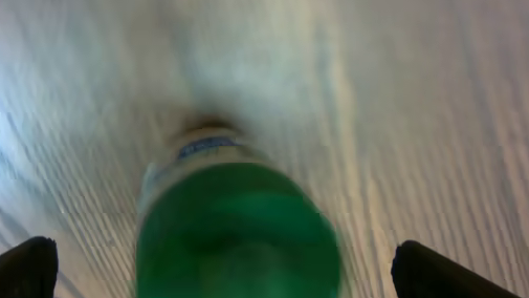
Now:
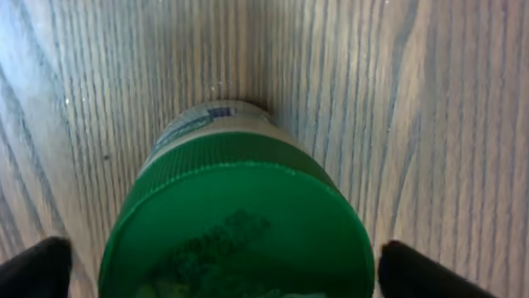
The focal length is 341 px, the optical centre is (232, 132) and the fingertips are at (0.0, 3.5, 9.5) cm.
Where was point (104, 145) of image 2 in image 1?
[105, 233]
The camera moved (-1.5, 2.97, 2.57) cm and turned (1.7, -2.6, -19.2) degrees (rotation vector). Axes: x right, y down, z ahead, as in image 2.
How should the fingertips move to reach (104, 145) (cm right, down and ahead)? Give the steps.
Same point in image 1: (105, 233)
Lens distortion: small
With the camera's turn undone = (105, 233) rotated by (-1.7, 2.6, 19.2) degrees = (94, 197)
Disparity in y = 197 − 145 = 52 px
Pixels from centre = 197 − 132 = 65 px
Depth = (focal length × move down − pixels from centre × move ahead) ÷ disparity = (341 × 2.97 − 65 × 2.57) ÷ 52 = (1012.77 − 167.05) ÷ 52 = 845.72 ÷ 52 = 16.3 cm
Right of the camera = (x − centre x) × depth ÷ focal length = (104 − 232) × 16.3 ÷ 341 = -6.1 cm
Down from the camera = (y − centre y) × depth ÷ focal length = (145 − 132) × 16.3 ÷ 341 = 0.6 cm
Offset = (right, down, depth) − fingertips = (-6.1, 0.6, 16.3) − (0.0, 3.5, 9.5) = (-6.1, -2.9, 6.8) cm
If I closed now, would that point be between the fingertips? no
